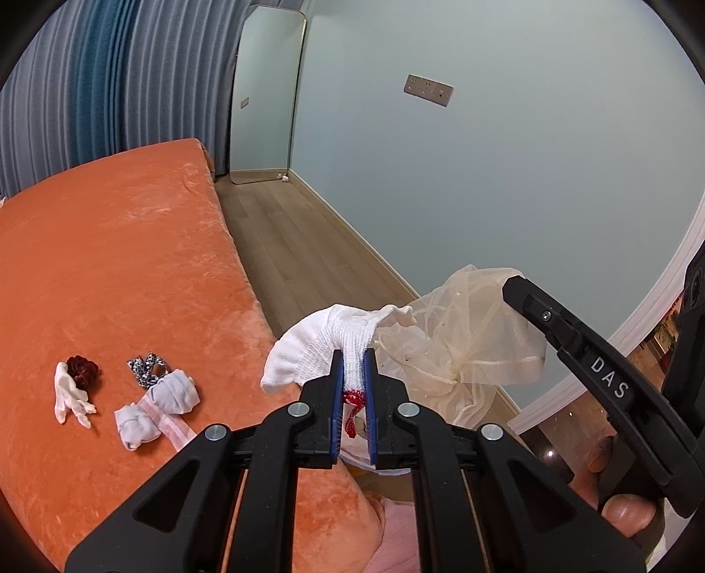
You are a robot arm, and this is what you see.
Depth difference? point (307, 75) vs. point (317, 513).
49.8 inches

Depth difference? point (355, 209) vs. point (499, 237).
24.6 inches

Depth difference? point (183, 299) vs. point (328, 487).
6.0 inches

What's the range from the camera to point (319, 502)?
10.1 inches

Measure point (499, 237) to point (328, 487), straight line.
35.7 inches

I want to know how far point (319, 502) is from point (307, 75).
86.9 inches

What is the Euclidean distance between point (317, 513) and point (183, 299)?
16.2 inches

